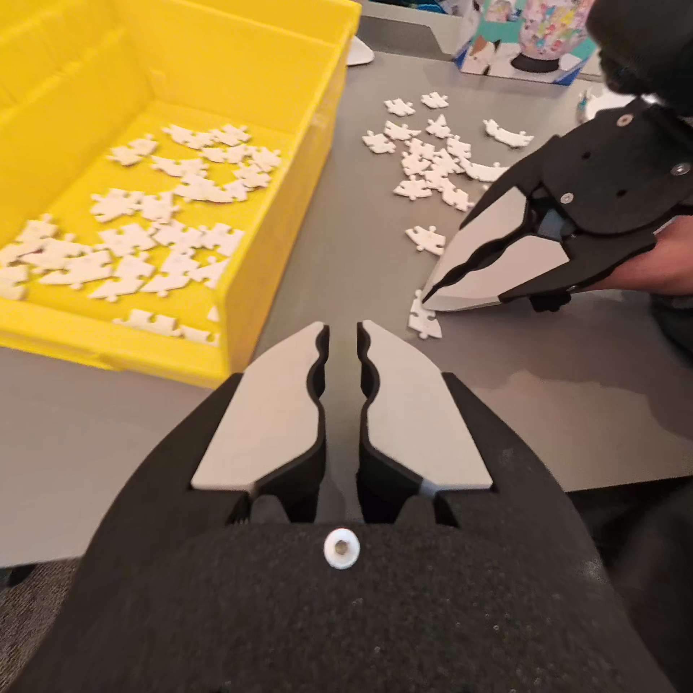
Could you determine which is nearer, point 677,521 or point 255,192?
point 677,521

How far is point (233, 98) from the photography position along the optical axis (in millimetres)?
283

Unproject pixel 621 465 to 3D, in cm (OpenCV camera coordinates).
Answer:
(18.8, 8.2, 19.9)

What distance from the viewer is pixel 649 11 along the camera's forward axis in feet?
0.286

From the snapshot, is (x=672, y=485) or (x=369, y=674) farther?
(x=672, y=485)

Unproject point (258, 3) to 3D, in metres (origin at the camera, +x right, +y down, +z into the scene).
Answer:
(-0.069, -0.269, 0.228)

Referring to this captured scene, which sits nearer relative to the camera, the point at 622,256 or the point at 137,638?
the point at 137,638

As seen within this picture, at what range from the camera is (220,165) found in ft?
0.878

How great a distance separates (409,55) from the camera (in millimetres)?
430

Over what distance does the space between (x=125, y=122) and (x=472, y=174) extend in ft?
1.127

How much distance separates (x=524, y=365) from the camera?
0.224 m

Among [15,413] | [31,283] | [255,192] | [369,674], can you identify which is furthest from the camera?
[255,192]

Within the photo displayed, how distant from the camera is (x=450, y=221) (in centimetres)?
28.3

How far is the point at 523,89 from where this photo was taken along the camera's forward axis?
1.419 feet

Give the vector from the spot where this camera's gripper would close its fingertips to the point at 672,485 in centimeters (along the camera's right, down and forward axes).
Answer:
(22.3, 10.4, 5.5)

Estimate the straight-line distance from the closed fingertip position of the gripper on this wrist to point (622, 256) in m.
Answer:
0.146

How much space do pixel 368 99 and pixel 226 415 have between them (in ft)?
1.421

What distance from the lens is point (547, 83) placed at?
45.4 cm

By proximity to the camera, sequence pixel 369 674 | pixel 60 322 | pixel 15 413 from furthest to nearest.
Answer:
1. pixel 15 413
2. pixel 60 322
3. pixel 369 674

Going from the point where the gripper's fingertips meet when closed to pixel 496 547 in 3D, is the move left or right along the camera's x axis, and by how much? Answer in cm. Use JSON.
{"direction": "right", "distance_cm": 2.7}

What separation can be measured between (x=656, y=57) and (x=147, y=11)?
359 millimetres

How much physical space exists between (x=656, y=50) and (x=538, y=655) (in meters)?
0.155

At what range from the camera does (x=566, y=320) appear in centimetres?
25.0

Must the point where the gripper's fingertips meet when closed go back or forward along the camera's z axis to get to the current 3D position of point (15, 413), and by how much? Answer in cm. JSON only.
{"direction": "forward", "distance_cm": 2.0}

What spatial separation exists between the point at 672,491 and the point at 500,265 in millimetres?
187

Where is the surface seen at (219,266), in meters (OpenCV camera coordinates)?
(-0.096, -0.060, 0.218)

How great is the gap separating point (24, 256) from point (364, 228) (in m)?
0.249
